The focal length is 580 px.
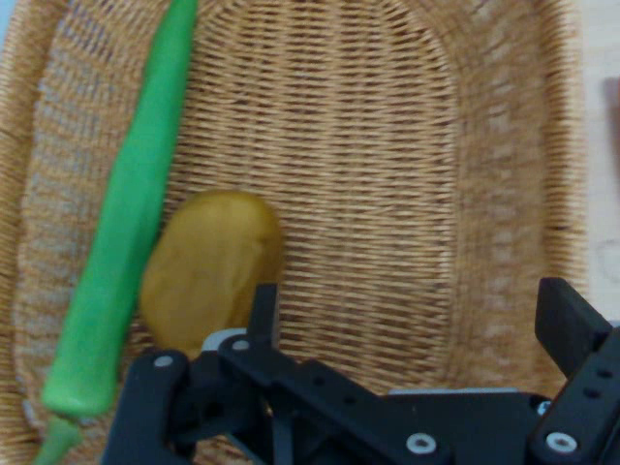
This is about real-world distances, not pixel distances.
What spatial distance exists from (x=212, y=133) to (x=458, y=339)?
0.172 meters

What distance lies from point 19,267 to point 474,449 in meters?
0.247

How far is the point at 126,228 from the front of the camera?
28.7cm

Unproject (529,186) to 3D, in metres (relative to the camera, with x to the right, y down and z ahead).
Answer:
(0.096, -0.020, 0.260)

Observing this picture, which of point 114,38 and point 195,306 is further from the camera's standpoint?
point 114,38

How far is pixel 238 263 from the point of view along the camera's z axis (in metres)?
0.266

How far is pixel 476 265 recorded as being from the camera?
0.286 metres

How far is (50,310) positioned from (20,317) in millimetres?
16

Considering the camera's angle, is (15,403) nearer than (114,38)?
Yes

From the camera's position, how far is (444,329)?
289mm

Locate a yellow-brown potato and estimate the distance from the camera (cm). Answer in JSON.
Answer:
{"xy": [208, 266], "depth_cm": 26.7}

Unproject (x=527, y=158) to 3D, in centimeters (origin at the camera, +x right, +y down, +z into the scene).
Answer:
(9.7, -3.3, 26.4)

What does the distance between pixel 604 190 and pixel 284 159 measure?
16.3cm

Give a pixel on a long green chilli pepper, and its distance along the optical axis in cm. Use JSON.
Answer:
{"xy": [121, 232], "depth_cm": 28.6}

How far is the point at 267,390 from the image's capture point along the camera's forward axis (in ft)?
0.400

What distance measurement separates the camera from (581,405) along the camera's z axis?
104 mm

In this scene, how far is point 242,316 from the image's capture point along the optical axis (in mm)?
264

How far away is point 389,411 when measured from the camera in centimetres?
10.3

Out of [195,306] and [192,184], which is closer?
[195,306]
